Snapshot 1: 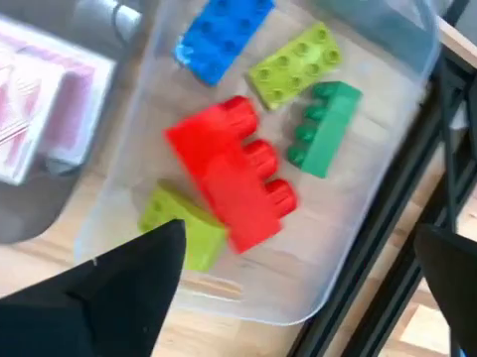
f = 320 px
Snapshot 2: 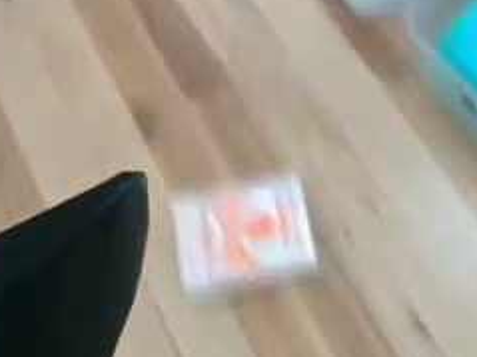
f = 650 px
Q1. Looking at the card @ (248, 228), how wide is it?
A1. 3.7 in

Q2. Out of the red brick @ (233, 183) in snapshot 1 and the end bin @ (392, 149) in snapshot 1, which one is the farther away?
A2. The end bin

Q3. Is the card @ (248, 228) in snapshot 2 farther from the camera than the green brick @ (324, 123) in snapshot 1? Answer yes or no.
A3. Yes

